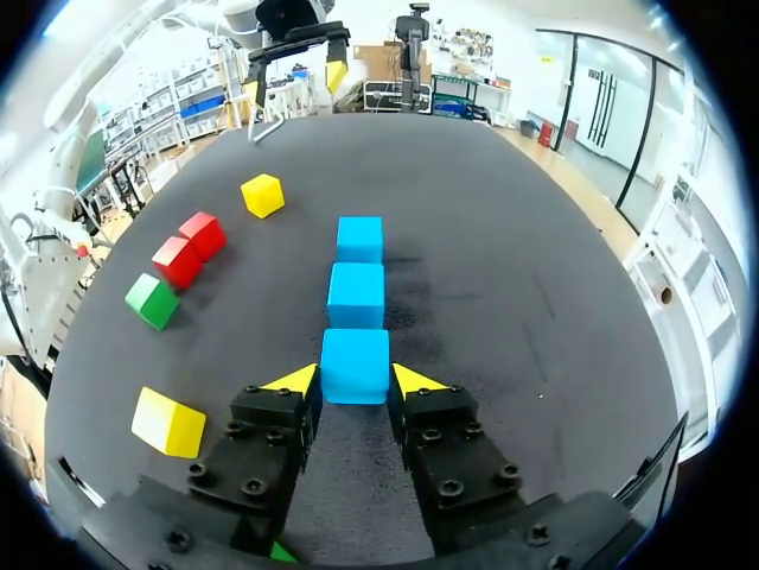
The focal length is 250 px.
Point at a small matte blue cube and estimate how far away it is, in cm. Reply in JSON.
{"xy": [354, 355], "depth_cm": 10.6}
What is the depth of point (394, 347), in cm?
14.3
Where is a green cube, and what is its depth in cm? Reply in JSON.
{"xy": [151, 297], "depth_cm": 13.4}
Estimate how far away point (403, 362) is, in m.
0.136
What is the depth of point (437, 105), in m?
3.034
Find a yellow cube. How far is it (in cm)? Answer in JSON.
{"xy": [262, 192], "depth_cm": 21.7}
